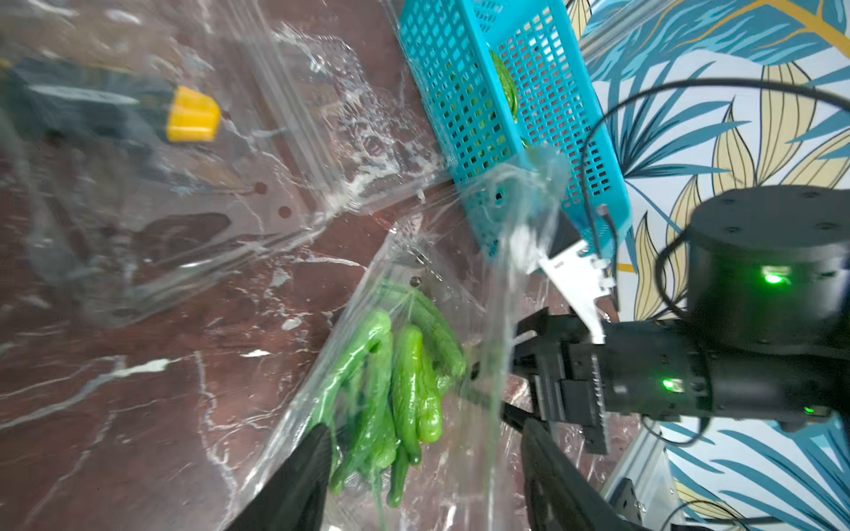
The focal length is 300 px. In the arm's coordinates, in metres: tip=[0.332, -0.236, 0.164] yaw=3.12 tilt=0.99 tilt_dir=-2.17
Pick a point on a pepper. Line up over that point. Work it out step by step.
Pepper: pixel (408, 341)
Going straight down, the gripper lands at: (286, 397)
Error right in the image: about 0.072 m
Error up in the image: about 0.036 m
Image right, in the arm's axes = (cos(yaw), sin(yaw)) = (cos(3.12), sin(3.12)) = (-1.000, 0.022)
Image up, in the arm's axes = (-sin(yaw), cos(yaw)) = (-0.022, -1.000)
Move = error right * image right + error up * image up = 0.072 * (-1.000, 0.022) + 0.036 * (-0.022, -1.000) = (-0.073, -0.034) m
Goal = tip + move = (0.332, -0.236) + (-0.073, -0.034) = (0.259, -0.270) m
Distance to move = sqrt((-0.073)^2 + (-0.034)^2) = 0.081 m
Lined up before moving (within 0.02 m)? 0.081 >= 0.02, so no
